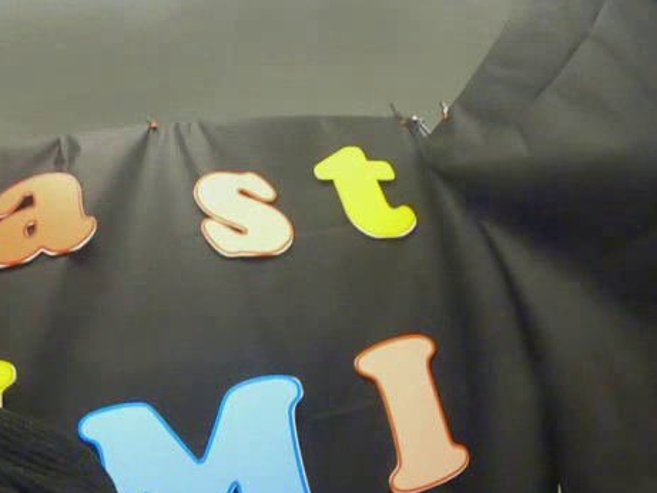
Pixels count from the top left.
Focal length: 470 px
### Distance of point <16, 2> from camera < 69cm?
No

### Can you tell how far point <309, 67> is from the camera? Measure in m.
2.612

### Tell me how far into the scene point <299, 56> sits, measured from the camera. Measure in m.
2.517

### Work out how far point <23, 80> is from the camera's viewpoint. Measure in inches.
74.3

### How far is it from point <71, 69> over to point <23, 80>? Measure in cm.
27.0

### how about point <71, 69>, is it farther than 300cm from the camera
No

